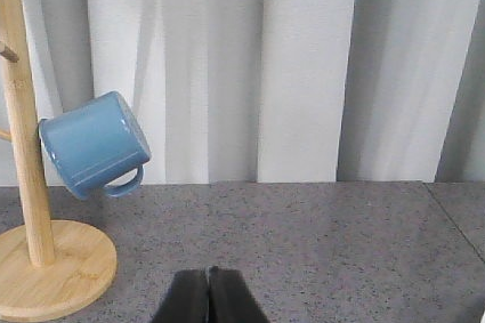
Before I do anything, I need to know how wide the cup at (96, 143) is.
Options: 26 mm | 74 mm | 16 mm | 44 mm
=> 74 mm
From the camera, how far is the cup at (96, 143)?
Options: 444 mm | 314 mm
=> 444 mm
